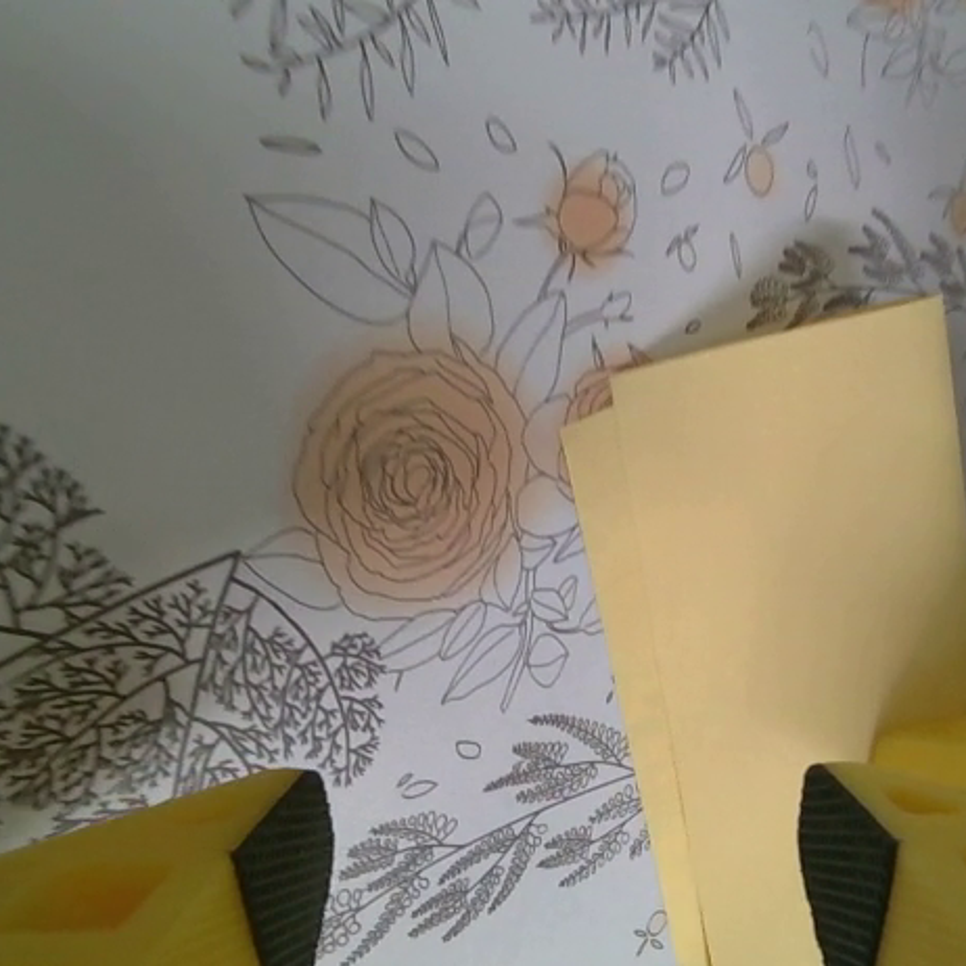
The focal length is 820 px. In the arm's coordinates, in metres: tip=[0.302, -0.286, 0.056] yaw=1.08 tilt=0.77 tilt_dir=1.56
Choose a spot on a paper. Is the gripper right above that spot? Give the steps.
Paper: pixel (795, 486)
Going straight down, the gripper lands at: (387, 705)
Gap right in the image ≈ 0.084 m
Gap up in the image ≈ 0.028 m
Image right, in the arm's axes = (cos(yaw), sin(yaw)) = (cos(1.08), sin(1.08)) = (0.471, 0.882)
Image up, in the arm's axes = (-sin(yaw), cos(yaw)) = (-0.882, 0.471)
Move = gap right × image right + gap up × image up = 0.084 × (0.471, 0.882) + 0.028 × (-0.882, 0.471) = (0.015, 0.087) m
Target = tip + move = (0.302, -0.286) + (0.015, 0.087) = (0.317, -0.199) m
Distance to move = √(0.015² + 0.087²) = 0.088 m
Lined up (within 0.02 m)? 0.088 ≥ 0.02, so no
